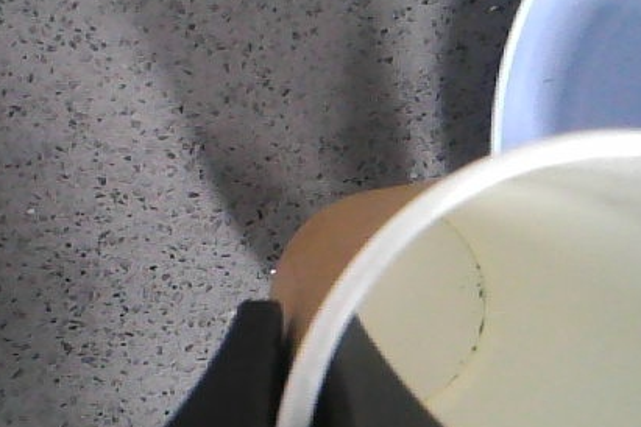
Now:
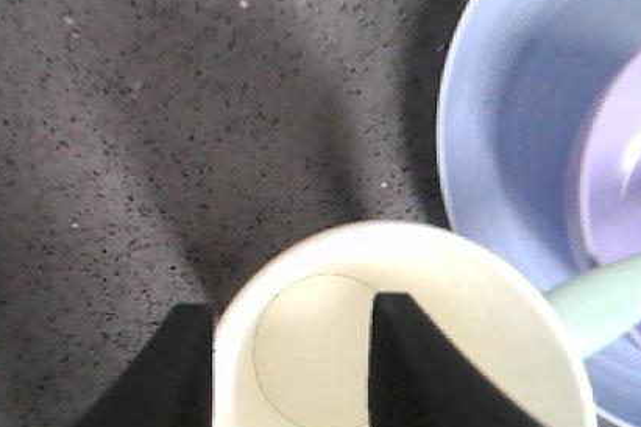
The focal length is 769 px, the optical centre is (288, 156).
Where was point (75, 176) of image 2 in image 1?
[32, 151]
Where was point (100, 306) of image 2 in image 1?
[62, 312]
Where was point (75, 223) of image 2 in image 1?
[32, 209]
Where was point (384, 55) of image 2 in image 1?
[423, 14]
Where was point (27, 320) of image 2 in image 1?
out of view
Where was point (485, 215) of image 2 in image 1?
hidden
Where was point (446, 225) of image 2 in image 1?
hidden
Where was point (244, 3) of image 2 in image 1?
out of view
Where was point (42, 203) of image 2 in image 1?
out of view
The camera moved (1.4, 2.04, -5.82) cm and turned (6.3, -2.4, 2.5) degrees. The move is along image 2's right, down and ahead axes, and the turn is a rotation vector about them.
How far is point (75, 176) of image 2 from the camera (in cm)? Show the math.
In image 1: (32, 151)
Lens distortion: small
Corrected for the turn = (32, 151) rotated by (-6.3, 2.4, -2.5) degrees = (68, 246)
Disparity in y = 246 - 176 = 70 px
Pixels from centre = 246 - 156 = 90 px
Depth = (focal length * move down - pixels from centre * move ahead) / disparity = (769 * 2.04 - 90 * (-5.82)) / 70 = (1568.76 - (-523.8)) / 70 = 2092.56 / 70 = 29.9 cm
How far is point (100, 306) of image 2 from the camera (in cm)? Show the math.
In image 1: (62, 312)
Lens distortion: small
Corrected for the turn = (62, 312) rotated by (-6.3, 2.4, -2.5) degrees = (99, 409)
Disparity in y = 409 - 306 = 103 px
Pixels from centre = 409 - 156 = 253 px
Depth = (focal length * move down - pixels from centre * move ahead) / disparity = (769 * 2.04 - 253 * (-5.82)) / 103 = (1568.76 - (-1472.46)) / 103 = 3041.22 / 103 = 29.5 cm
